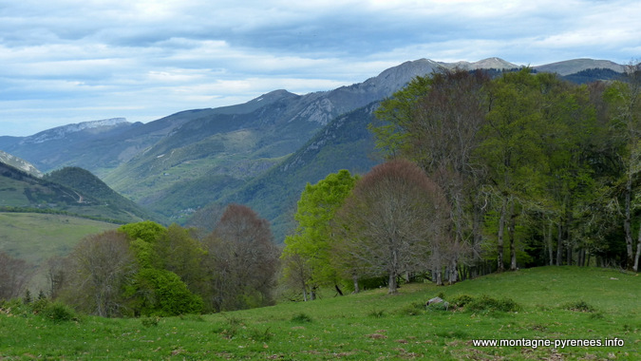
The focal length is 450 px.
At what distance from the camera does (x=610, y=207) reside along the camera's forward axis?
2012 inches

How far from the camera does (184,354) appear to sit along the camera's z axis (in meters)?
21.2

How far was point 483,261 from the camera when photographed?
211 feet

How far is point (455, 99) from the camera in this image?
50.9 metres

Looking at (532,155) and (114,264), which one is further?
(114,264)

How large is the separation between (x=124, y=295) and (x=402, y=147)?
43584 millimetres

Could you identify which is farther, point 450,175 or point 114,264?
point 114,264

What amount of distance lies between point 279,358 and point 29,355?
1126 centimetres

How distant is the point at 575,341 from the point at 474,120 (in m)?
31.2

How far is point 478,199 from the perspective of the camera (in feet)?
167

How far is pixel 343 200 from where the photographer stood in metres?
61.2

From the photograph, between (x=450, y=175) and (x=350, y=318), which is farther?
(x=450, y=175)

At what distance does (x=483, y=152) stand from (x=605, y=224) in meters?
19.4

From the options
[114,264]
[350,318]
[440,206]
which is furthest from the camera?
[114,264]

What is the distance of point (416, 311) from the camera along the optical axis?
109 feet

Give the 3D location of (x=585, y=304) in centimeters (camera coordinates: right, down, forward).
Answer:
(1887, 883, 3225)

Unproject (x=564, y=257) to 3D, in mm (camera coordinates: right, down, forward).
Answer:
(36646, 11621, 68000)

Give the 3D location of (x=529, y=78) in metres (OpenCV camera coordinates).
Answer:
(25.85, -12.63, 56.03)

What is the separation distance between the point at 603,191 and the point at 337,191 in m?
32.3

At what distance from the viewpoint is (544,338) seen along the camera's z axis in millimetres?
23000

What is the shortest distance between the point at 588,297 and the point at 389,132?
2977 centimetres

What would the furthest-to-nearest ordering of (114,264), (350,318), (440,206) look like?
(114,264)
(440,206)
(350,318)

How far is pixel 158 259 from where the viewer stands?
68.8 m
